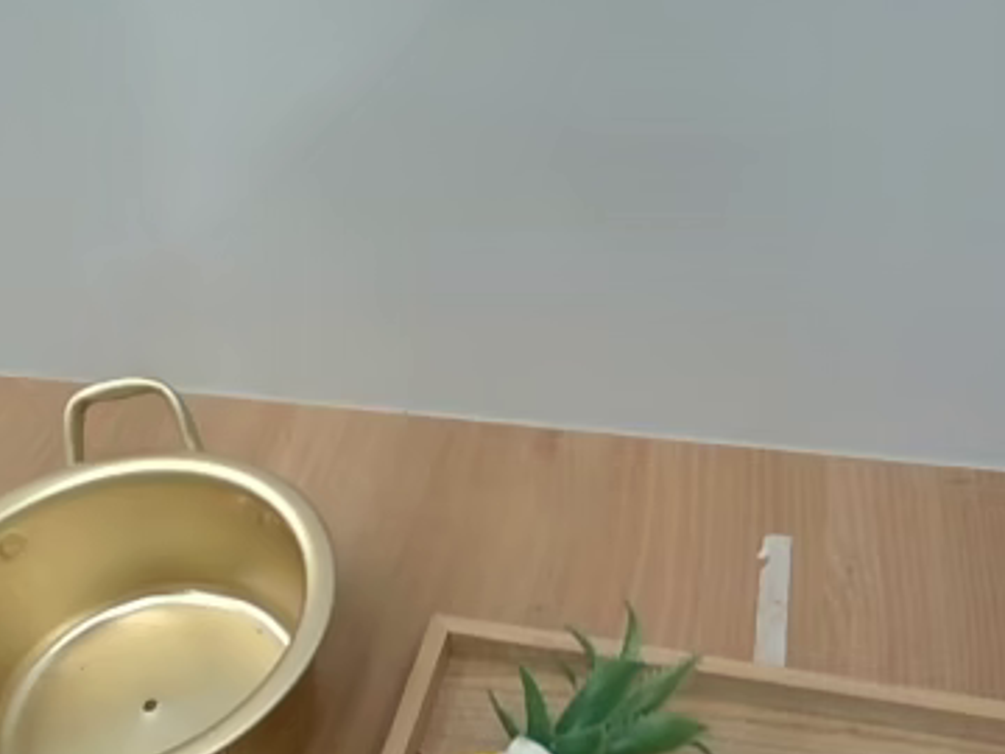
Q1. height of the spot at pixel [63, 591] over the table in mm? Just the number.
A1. 28

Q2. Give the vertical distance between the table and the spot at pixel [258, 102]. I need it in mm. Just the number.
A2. 166

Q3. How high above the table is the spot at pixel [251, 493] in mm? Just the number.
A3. 67

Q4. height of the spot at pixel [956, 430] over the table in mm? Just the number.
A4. 20

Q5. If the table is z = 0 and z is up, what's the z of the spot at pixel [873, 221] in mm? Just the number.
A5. 122

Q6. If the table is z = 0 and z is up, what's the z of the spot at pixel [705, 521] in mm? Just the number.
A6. 0

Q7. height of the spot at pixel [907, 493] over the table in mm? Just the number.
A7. 0

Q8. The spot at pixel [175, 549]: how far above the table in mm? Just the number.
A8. 30

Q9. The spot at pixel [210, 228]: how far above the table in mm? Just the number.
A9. 103

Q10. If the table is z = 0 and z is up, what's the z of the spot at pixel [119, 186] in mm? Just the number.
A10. 124

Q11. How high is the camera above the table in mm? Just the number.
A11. 349

